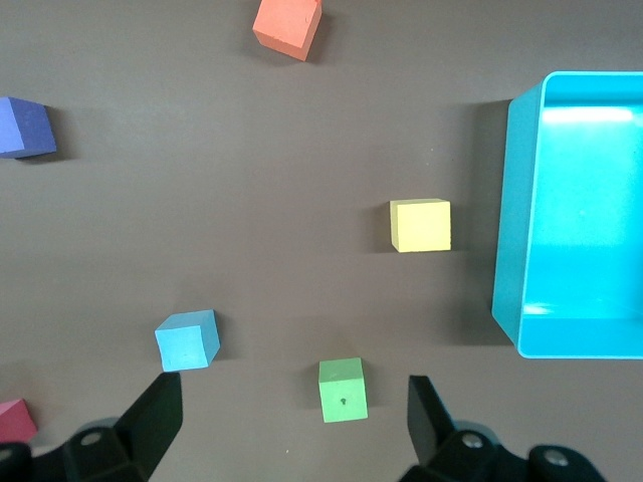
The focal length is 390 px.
A string stretched from the surface at <538, 302> to the surface at <200, 408> would measure 51.8 cm.
Seen from the camera, the surface at <200, 408> lies at a depth of 58.6 cm.
From the lens, the surface at <327, 183> is about 52.0 cm away.
Measured point to point, the surface at <369, 196> and the surface at <327, 183> are 5.9 cm apart.
From the viewpoint of this photo, the surface at <411, 129> is 50.5 cm away.
In camera coordinates, the surface at <534, 15> has a depth of 47.8 cm.
